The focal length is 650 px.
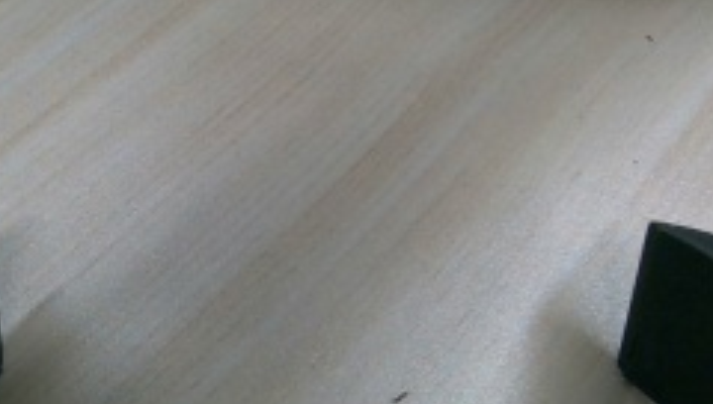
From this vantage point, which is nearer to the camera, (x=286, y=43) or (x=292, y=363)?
(x=292, y=363)

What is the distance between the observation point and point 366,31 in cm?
12.5

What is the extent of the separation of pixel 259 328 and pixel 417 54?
60 mm

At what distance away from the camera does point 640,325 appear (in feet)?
0.286

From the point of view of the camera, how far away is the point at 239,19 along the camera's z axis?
0.122m

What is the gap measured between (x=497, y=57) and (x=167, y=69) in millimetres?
62

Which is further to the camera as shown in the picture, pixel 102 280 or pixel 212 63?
pixel 212 63

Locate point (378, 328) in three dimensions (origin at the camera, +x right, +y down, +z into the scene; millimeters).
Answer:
(3, 19, 99)

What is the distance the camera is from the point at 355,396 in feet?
0.308

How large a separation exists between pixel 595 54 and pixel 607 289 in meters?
0.047

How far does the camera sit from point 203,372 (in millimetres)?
92

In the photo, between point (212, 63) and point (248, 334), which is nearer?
point (248, 334)

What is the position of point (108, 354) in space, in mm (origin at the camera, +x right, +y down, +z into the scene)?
(-36, 23, 90)

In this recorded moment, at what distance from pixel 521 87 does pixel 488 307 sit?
43mm

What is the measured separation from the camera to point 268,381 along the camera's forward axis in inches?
3.65

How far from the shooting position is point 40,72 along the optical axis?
110mm

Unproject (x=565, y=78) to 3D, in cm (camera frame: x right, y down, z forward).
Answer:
(3.8, -2.3, 12.6)

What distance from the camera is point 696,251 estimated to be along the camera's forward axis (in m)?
0.081

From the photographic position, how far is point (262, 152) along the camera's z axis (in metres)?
0.110

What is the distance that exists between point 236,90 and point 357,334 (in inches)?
1.91

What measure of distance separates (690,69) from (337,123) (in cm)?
6.8
